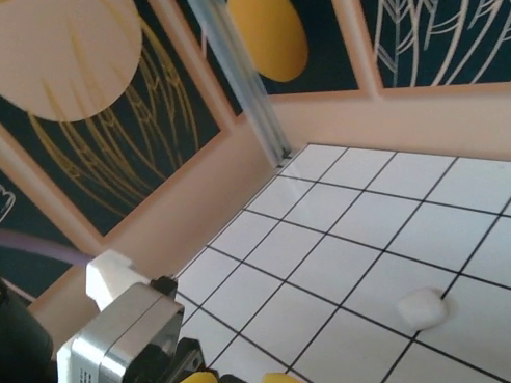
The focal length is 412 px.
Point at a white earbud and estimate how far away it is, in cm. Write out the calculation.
Location: (420, 307)
Edges: (403, 319), (441, 300)
Span in pixels = √((441 - 403)² + (319 - 300)²) = 42 px
Real span ≈ 4.4 cm
Distance = focal length × real span / span in pixels = 412 × 4.4 / 42 = 43.2 cm
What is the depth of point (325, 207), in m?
0.664
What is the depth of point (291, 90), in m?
0.755
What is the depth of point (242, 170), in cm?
85.6
